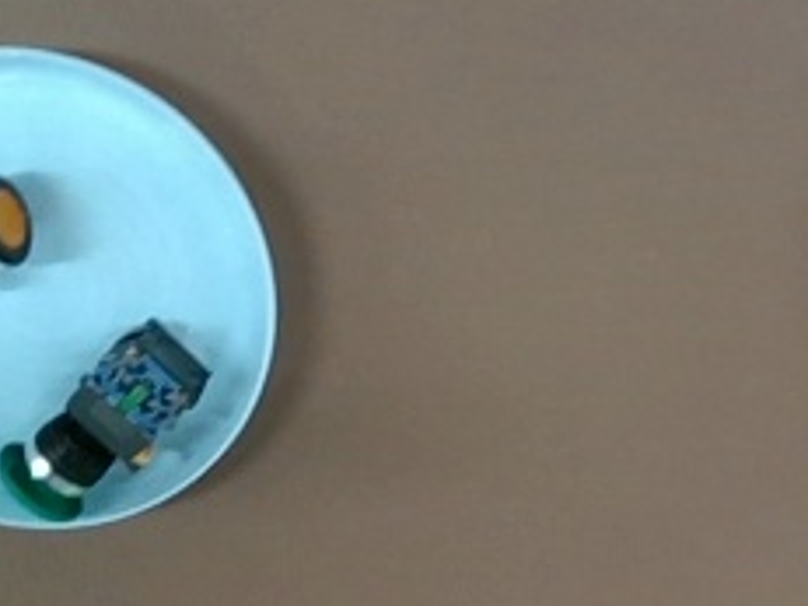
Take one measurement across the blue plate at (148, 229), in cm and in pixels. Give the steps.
True span ≈ 18.2 cm
Edges: (24, 50), (24, 527)
Span in pixels = 527 − 50 = 477 px
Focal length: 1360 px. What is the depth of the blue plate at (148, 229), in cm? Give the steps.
Depth = focal length × true span / span in pixels = 1360 × 18.2 / 477 = 51.9 cm
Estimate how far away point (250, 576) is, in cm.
55.3
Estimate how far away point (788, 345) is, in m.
0.53
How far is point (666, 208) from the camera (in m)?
0.51
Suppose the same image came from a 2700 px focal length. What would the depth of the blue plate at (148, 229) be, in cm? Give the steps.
Depth = focal length × true span / span in pixels = 2700 × 18.2 / 477 = 103.0 cm
